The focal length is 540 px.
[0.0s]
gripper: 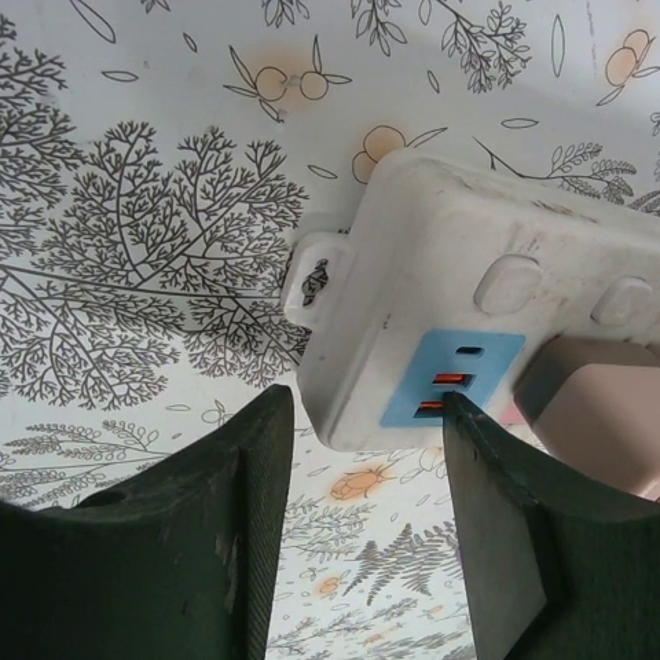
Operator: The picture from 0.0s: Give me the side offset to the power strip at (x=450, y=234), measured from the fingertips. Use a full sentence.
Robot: Compared with the fingertips, the power strip at (x=450, y=234) sits off to the side by 1.6 cm right.
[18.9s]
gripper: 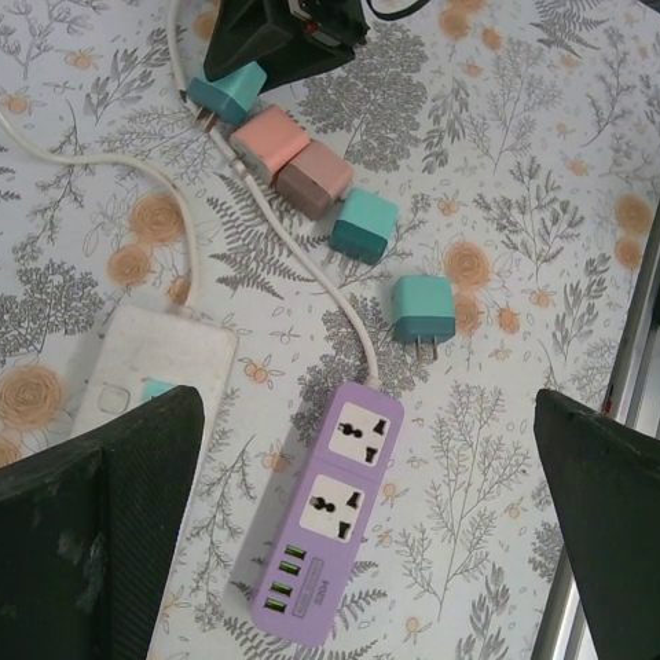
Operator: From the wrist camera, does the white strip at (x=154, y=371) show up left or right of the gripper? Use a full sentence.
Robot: To bring the tool in line with the white strip at (x=154, y=371), nudge it left.
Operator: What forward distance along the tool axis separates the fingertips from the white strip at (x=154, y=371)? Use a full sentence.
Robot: The remaining forward travel before the fingers are even with the white strip at (x=154, y=371) is 11.1 cm.
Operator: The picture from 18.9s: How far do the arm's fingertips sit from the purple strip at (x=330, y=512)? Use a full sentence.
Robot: Measured at the fingertips, my distance to the purple strip at (x=330, y=512) is 21.0 cm.
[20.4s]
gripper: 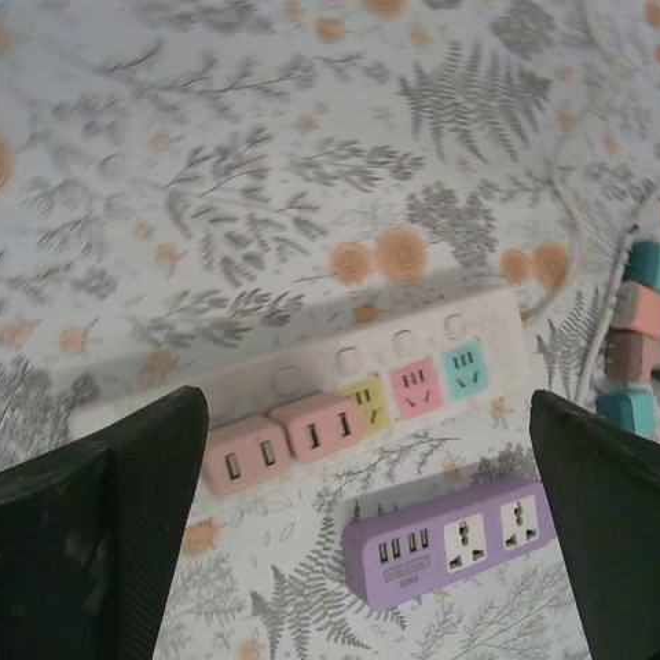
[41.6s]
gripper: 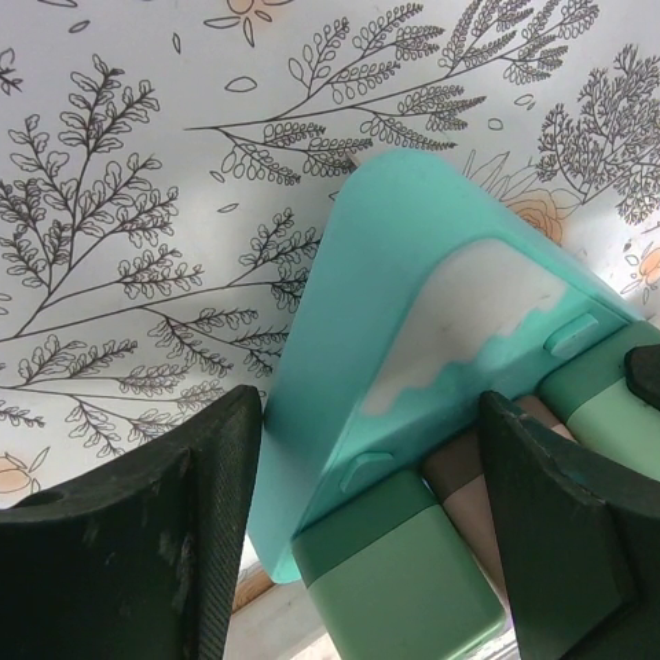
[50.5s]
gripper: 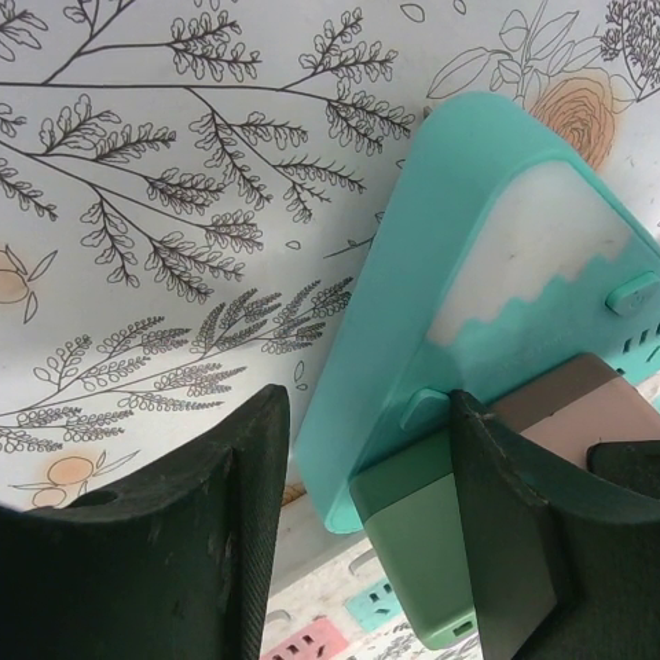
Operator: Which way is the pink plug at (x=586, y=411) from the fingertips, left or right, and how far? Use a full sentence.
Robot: Taken left-right from the claw, the pink plug at (x=586, y=411) is located 6.0 cm right.
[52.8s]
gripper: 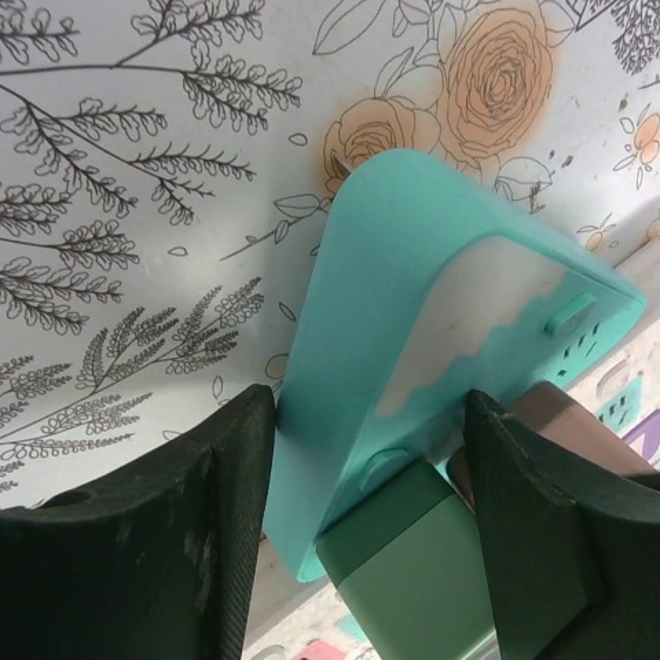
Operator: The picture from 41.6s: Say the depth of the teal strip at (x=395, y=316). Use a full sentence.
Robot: As far as I can tell, the teal strip at (x=395, y=316) is 10.2 cm from the camera.
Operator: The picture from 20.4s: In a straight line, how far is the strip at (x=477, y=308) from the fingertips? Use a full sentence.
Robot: The gap from the gripper tips to the strip at (x=477, y=308) is around 24.7 cm.
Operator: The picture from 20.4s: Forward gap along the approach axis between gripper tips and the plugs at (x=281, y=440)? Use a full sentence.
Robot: Ignoring sideways offset, the plugs at (x=281, y=440) are ahead of the fingertips along the tool axis by 4.9 cm.
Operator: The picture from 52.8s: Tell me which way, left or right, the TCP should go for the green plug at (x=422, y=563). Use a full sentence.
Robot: To reach the green plug at (x=422, y=563), the hand has to go right.
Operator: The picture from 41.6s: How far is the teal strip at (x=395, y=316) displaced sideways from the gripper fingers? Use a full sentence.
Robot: The left/right displacement of the teal strip at (x=395, y=316) relative to the tool tip is 0.5 cm right.
